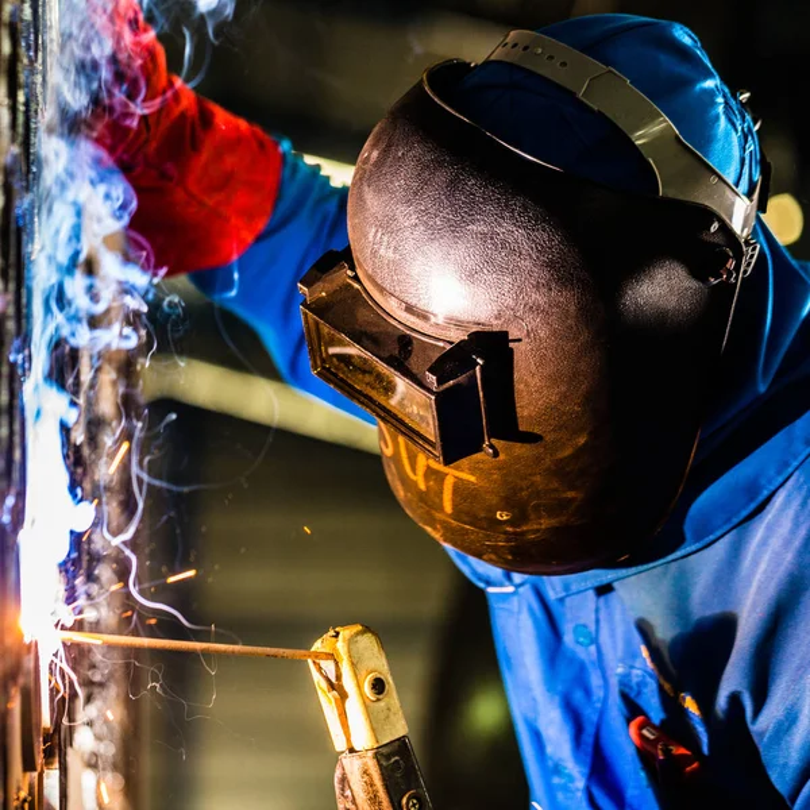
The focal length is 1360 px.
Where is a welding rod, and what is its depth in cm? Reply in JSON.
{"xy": [193, 647], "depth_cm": 75.5}
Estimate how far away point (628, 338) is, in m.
0.765
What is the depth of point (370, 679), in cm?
79.1
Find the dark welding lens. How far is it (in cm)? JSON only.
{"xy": [393, 363], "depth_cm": 76.5}
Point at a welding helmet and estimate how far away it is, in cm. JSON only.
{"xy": [532, 319], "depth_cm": 75.4}
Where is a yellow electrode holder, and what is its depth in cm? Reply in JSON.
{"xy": [357, 690], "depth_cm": 78.7}
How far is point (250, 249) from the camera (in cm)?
108.2
